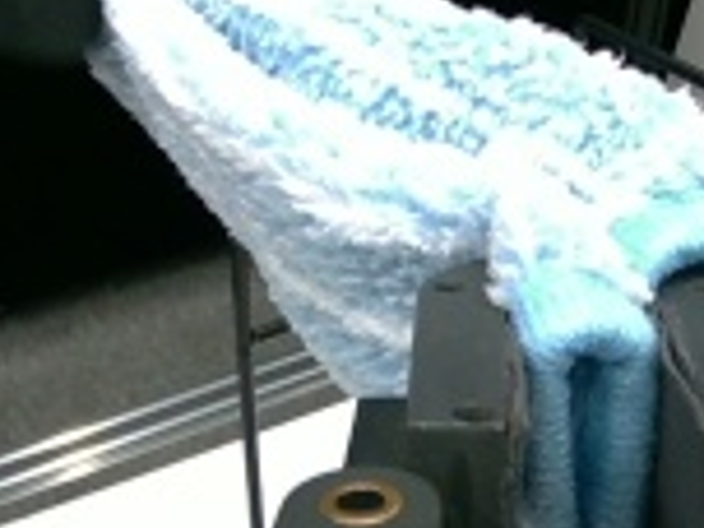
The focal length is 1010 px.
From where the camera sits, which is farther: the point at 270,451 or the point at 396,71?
the point at 270,451

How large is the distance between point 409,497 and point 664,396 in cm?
2.9

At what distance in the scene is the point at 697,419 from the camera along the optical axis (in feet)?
0.25

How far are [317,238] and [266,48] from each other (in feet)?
0.13

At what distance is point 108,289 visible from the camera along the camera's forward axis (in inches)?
67.80

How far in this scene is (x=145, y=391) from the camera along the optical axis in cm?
152.5

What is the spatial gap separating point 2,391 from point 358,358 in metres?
1.48

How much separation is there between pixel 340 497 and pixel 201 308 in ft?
5.38

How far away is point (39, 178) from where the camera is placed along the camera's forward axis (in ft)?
4.74

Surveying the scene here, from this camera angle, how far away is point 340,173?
0.13 m

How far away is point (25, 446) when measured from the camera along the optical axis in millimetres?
1424

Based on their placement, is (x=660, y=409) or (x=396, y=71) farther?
(x=396, y=71)

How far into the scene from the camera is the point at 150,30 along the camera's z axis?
15.2 cm

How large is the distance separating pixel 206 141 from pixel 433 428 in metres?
0.08

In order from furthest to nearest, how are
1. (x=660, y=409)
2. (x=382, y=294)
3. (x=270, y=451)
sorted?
(x=270, y=451), (x=382, y=294), (x=660, y=409)

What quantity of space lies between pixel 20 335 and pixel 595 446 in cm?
162.0

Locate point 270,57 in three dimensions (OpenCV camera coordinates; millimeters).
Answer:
(-12, -31, 156)

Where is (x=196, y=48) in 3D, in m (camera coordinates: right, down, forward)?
(-0.022, -0.031, 0.149)

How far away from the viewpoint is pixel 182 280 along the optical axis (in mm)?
1753

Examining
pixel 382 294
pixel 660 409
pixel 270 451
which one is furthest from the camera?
pixel 270 451

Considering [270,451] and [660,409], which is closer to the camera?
[660,409]

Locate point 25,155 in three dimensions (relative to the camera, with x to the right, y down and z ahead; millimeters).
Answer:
(-431, -146, 1417)

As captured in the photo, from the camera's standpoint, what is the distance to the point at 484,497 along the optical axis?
7.4 centimetres
